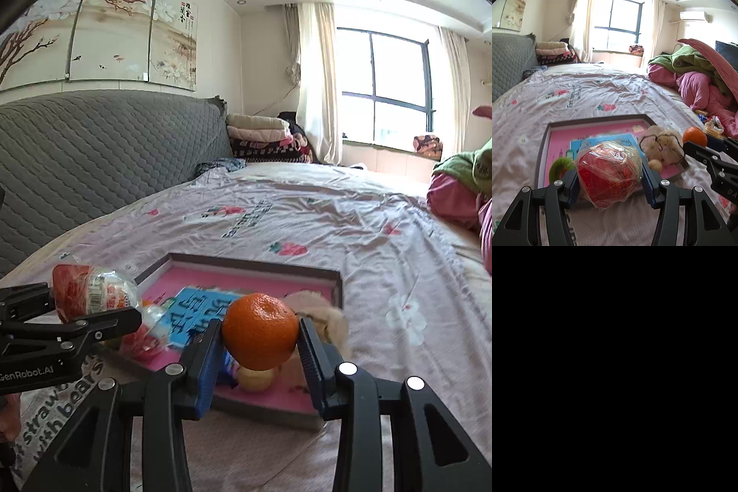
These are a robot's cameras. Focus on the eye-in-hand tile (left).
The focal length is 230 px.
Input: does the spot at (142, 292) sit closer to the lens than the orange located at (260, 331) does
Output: No.
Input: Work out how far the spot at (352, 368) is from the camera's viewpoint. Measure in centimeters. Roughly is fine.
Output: 7 cm from the camera.
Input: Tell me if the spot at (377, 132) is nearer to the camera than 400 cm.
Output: Yes.
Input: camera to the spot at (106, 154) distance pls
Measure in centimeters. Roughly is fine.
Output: Roughly 80 cm from the viewpoint.
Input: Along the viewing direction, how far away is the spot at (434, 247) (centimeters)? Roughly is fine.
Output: I'd estimate 38 cm.
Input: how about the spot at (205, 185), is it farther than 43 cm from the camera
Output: Yes.
